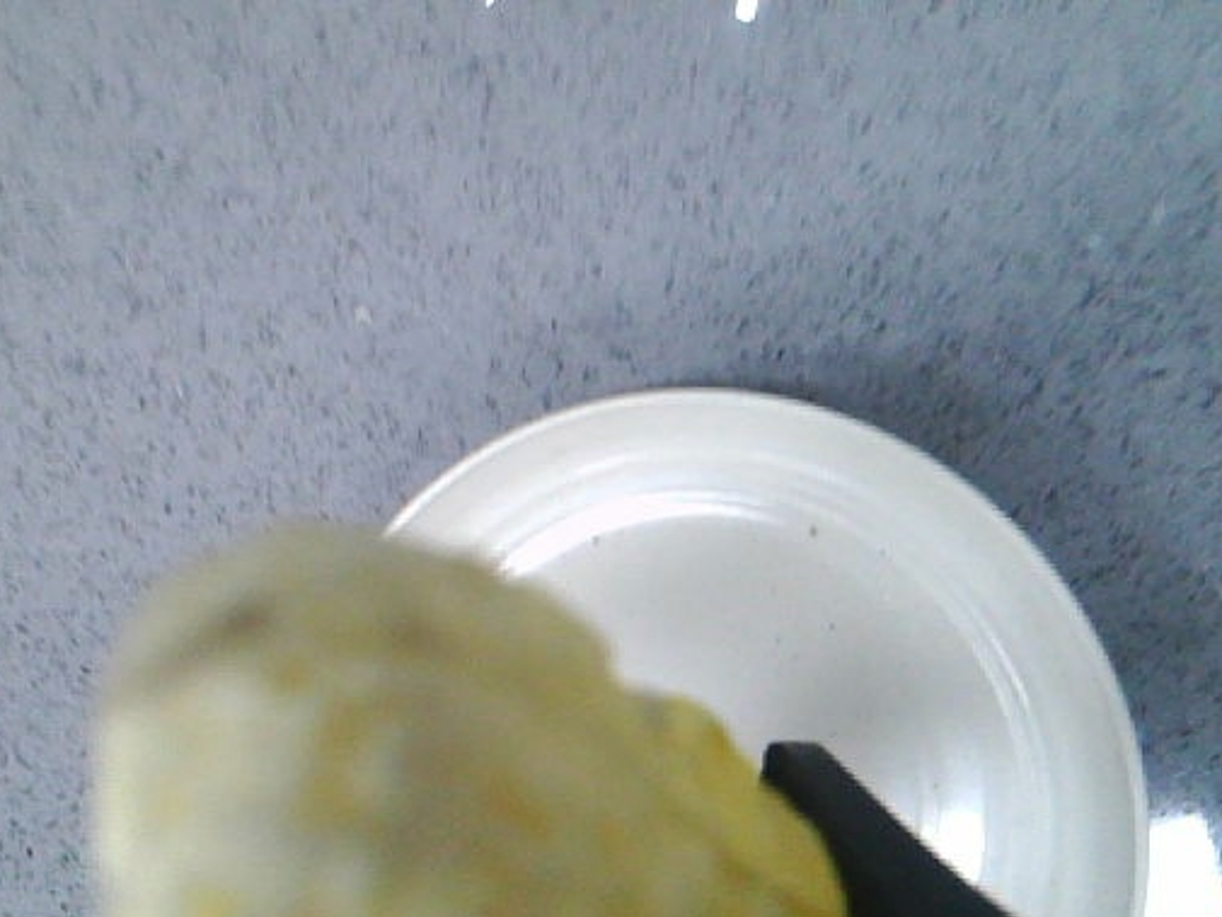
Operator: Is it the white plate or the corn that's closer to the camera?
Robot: The corn
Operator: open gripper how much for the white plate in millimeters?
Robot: 82 millimetres
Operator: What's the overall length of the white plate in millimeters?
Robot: 158 millimetres
